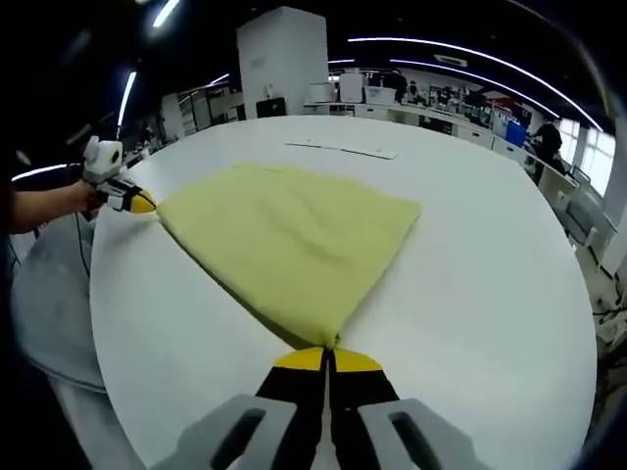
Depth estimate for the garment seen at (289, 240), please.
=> 19.2 centimeters
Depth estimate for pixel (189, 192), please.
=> 30.4 centimeters
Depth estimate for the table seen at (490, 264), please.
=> 16.9 centimeters
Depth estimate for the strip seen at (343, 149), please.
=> 43.4 centimeters
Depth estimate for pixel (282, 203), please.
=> 24.3 centimeters
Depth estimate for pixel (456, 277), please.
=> 16.2 centimeters
